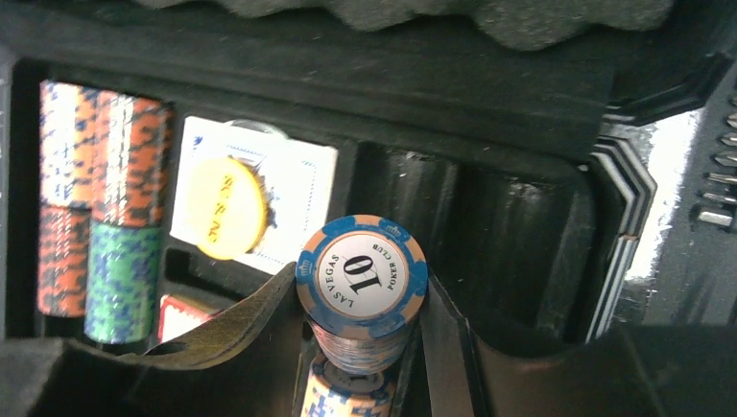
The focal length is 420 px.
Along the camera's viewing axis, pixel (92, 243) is 223 millimeters out.
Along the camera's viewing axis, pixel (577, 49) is 117 millimeters out.
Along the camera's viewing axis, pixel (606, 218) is 130 millimeters out.
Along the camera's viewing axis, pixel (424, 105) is 132 millimeters out.
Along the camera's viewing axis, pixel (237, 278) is 234 millimeters out.
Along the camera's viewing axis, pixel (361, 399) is 168 millimeters out.
